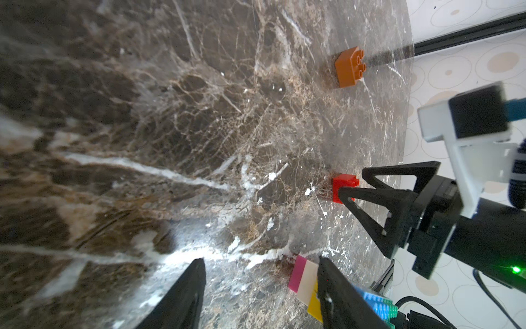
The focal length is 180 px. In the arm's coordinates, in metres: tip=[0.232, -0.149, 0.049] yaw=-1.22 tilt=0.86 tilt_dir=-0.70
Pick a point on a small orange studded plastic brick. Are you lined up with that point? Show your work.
Small orange studded plastic brick: at (349, 65)
Where the gripper would land if lowered vertically: (216, 241)
Offset right in the image ≈ 0.170 m
Offset up in the image ≈ 0.150 m
Image right, in the arm's axes = (cos(yaw), sin(yaw)) = (cos(-1.22), sin(-1.22)) = (0.344, -0.939)
Image up, in the arm's axes = (-sin(yaw), cos(yaw)) = (0.939, 0.344)
Move = offset right × image right + offset up × image up = 0.170 × (0.344, -0.939) + 0.150 × (0.939, 0.344) = (0.199, -0.108) m
Goal = tip + move = (0.232, -0.149) + (0.199, -0.108) = (0.431, -0.257) m
Distance to move = √(0.199² + (-0.108)²) = 0.226 m
Lined up (within 0.02 m)? 0.226 ≥ 0.02, so no
